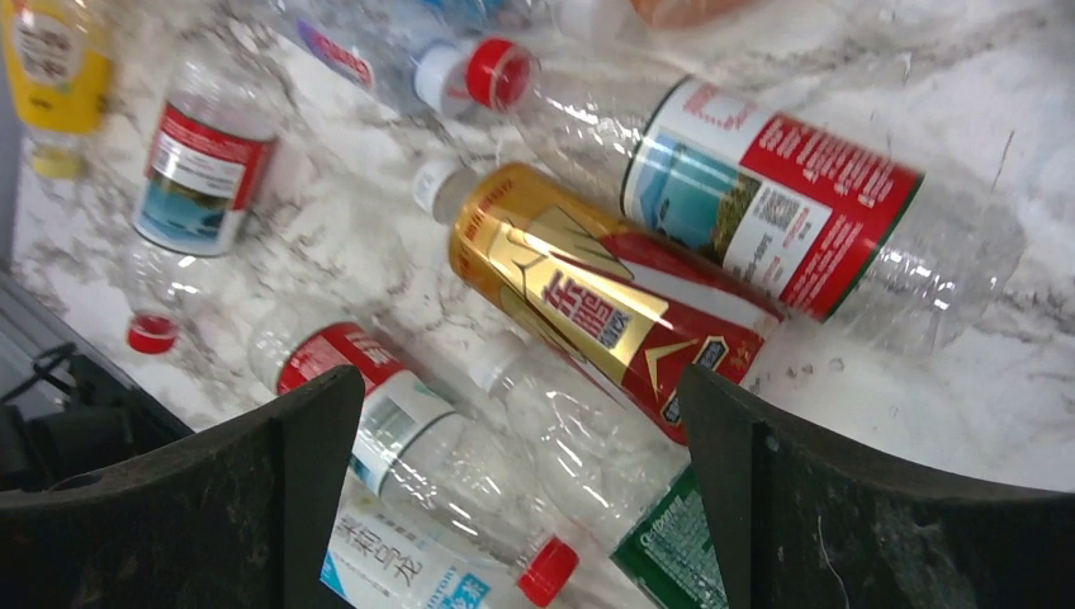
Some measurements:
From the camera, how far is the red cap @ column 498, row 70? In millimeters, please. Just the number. 249
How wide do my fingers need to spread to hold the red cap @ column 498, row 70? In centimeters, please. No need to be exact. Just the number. 3
